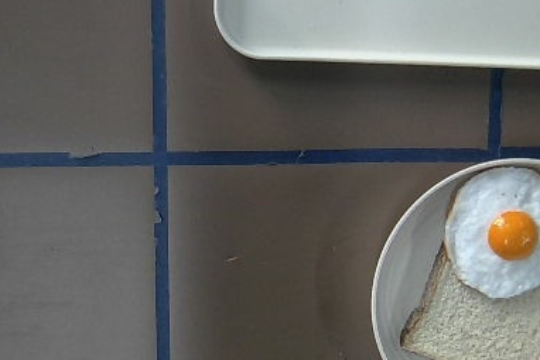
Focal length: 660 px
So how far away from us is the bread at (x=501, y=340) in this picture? 47.2 cm
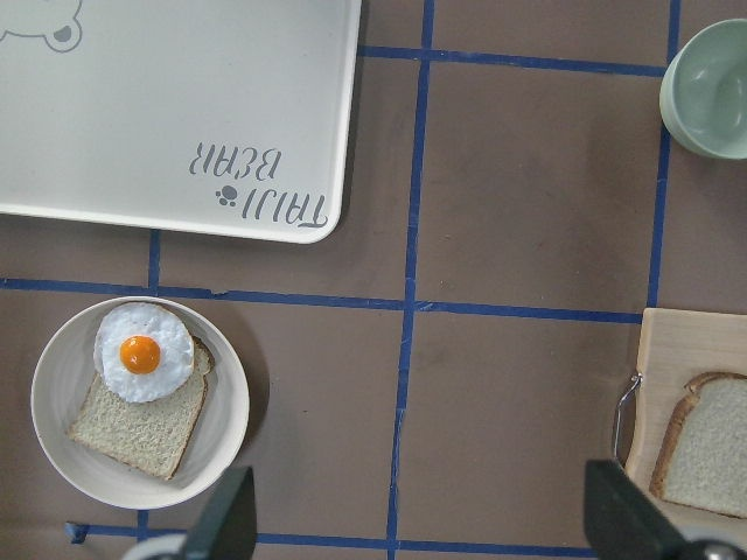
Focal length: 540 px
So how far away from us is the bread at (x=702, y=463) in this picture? 51.5 cm
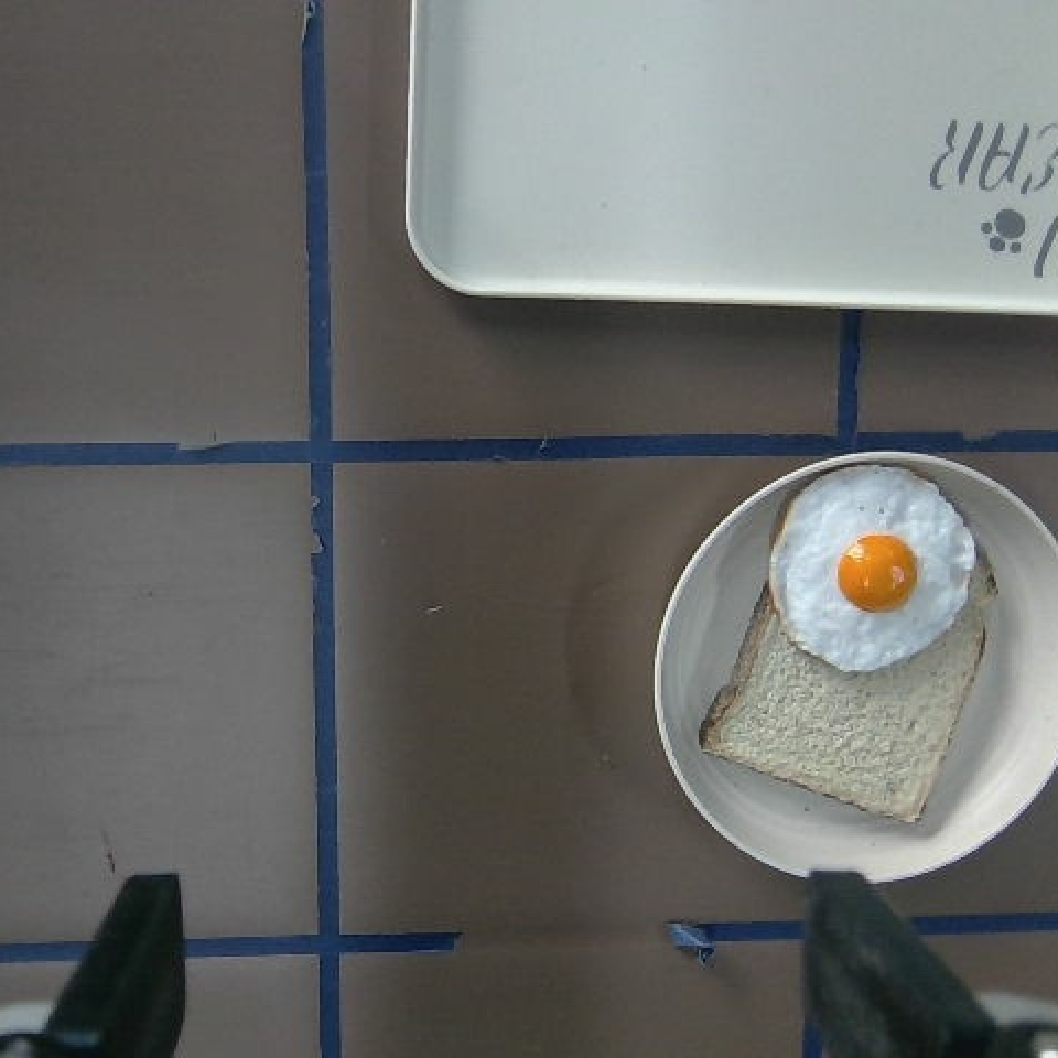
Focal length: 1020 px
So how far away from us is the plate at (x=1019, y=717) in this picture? 47.3 cm
